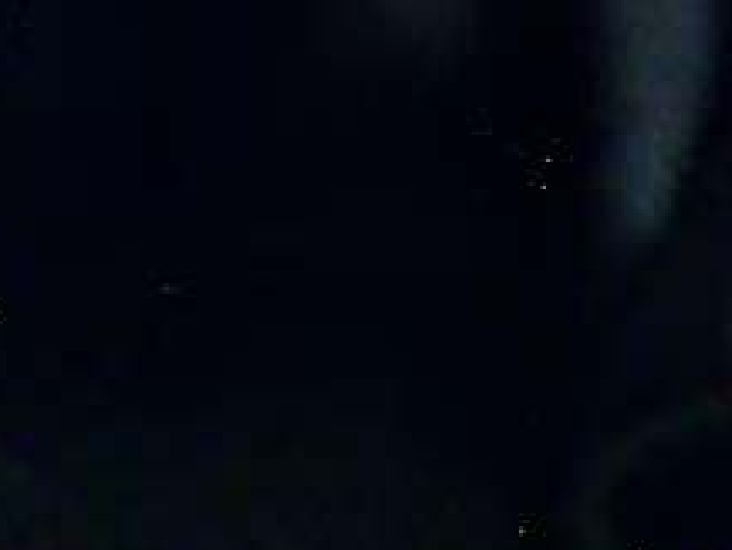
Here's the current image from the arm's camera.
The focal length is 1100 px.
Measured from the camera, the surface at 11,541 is 7 centimetres away.
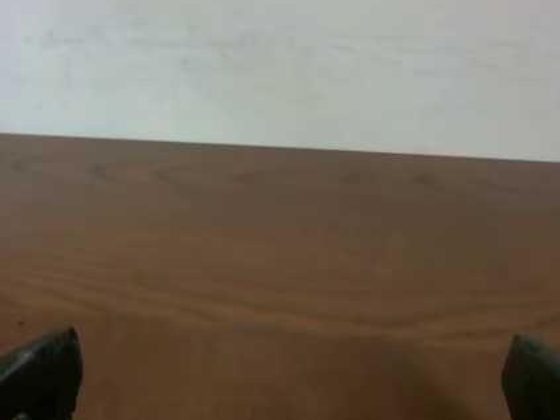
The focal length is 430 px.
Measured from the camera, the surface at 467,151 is 58 centimetres away.
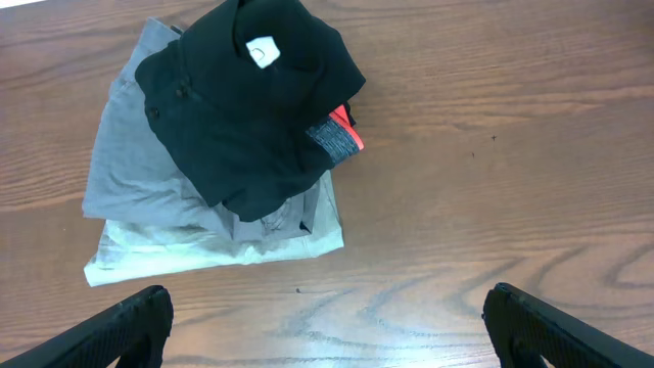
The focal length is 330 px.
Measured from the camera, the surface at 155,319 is 9 centimetres away.
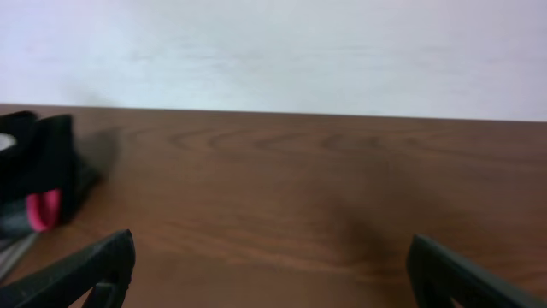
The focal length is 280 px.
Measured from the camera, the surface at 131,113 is 71 centimetres away.
